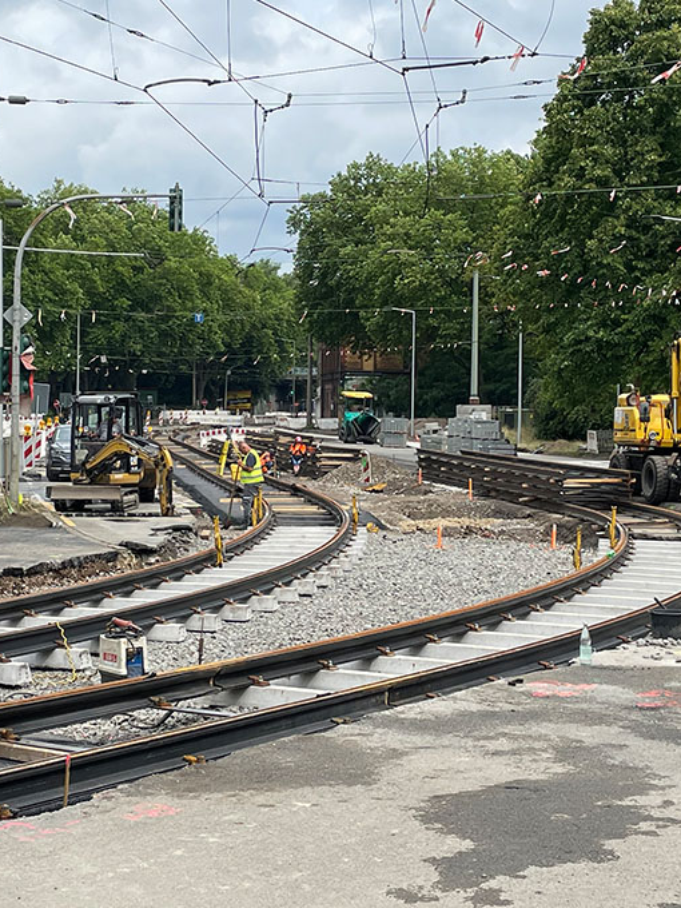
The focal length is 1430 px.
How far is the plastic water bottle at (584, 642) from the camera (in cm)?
1138.3
